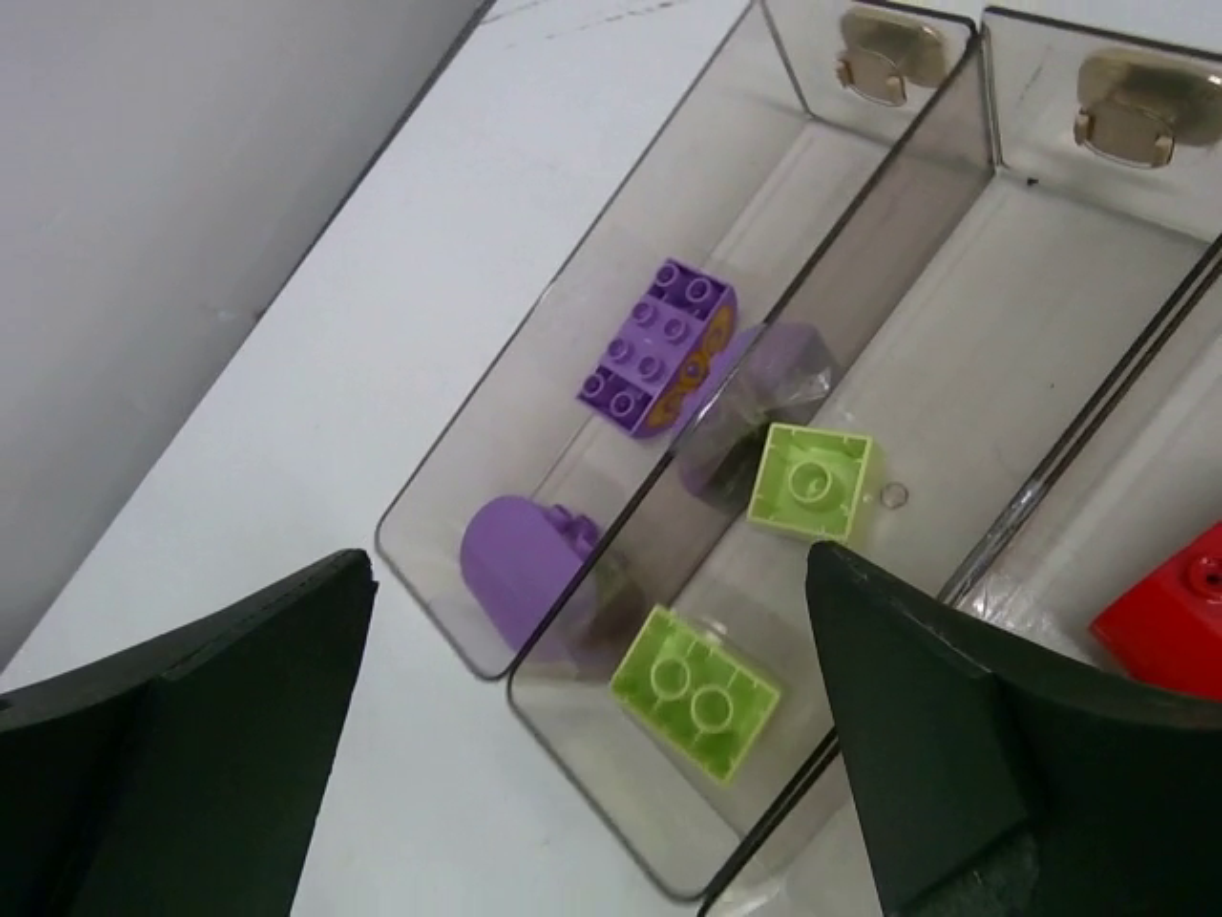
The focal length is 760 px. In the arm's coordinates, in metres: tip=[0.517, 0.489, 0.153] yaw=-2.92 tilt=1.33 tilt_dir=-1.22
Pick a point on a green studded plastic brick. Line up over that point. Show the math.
Green studded plastic brick: pixel (676, 679)
Where the gripper would land: (759, 650)
Offset right in the picture ≈ -0.021 m
Offset up in the picture ≈ -0.010 m
Picture right, in the arm's axes = (cos(yaw), sin(yaw)) = (cos(-2.92), sin(-2.92)) = (-0.976, -0.220)
Picture up, in the arm's axes = (-sin(yaw), cos(yaw)) = (0.220, -0.976)
Move = offset right · picture right + offset up · picture up = -0.021 · (-0.976, -0.220) + (-0.010) · (0.220, -0.976) = (0.018, 0.014) m
Goal = tip + move = (0.517, 0.489) + (0.018, 0.014) = (0.535, 0.503) m
Length of the move = √(0.018² + 0.014²) = 0.023 m
Lined up before the move (within 0.02 m)? 0.023 ≥ 0.02, so no
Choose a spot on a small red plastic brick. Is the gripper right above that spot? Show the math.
Small red plastic brick: pixel (1159, 629)
Where the gripper would land: (759, 650)
Offset right in the picture ≈ 0.100 m
Offset up in the picture ≈ -0.011 m, ignoring height (the point only appears above the landing spot because of the viewpoint)
Picture right, in the arm's axes = (cos(yaw), sin(yaw)) = (cos(-2.92), sin(-2.92)) = (-0.976, -0.220)
Picture up, in the arm's axes = (-sin(yaw), cos(yaw)) = (0.220, -0.976)
Move = offset right · picture right + offset up · picture up = 0.100 · (-0.976, -0.220) + (-0.011) · (0.220, -0.976) = (-0.100, -0.011) m
Goal = tip + move = (0.517, 0.489) + (-0.100, -0.011) = (0.417, 0.478) m
Length of the move = √((-0.100)² + (-0.011)²) = 0.101 m
Lined up (within 0.02 m)? 0.101 ≥ 0.02, so no
